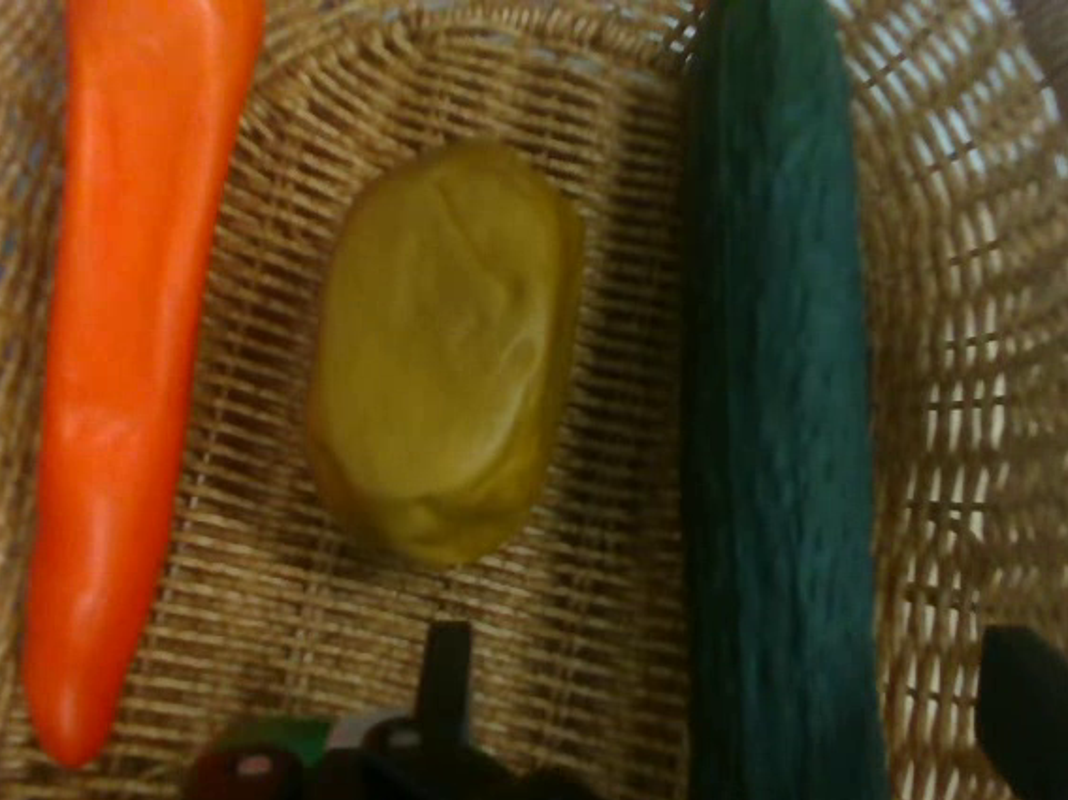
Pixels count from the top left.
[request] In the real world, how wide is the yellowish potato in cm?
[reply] Roughly 5.2 cm
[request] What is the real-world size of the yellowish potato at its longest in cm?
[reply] Roughly 8.8 cm
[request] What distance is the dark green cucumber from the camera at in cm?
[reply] Roughly 22.3 cm
